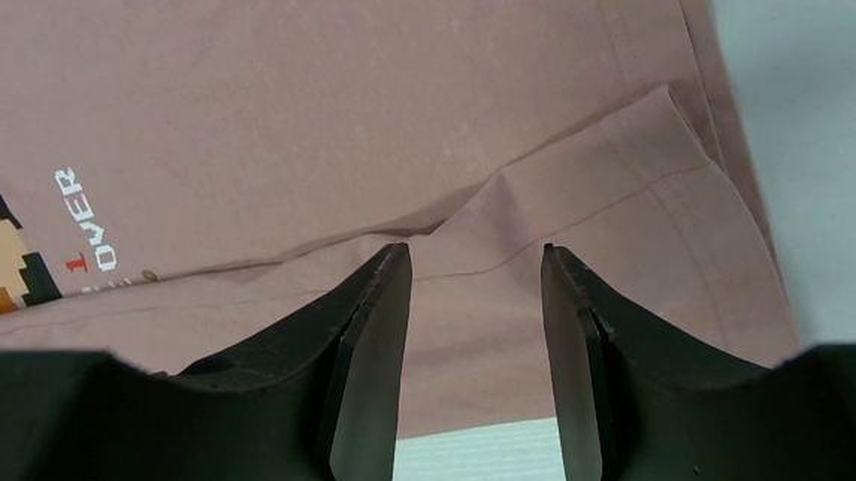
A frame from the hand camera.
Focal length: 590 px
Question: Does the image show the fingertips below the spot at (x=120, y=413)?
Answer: no

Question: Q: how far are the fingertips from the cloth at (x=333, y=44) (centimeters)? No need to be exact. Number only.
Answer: 13

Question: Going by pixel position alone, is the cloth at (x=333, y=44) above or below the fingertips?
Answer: above

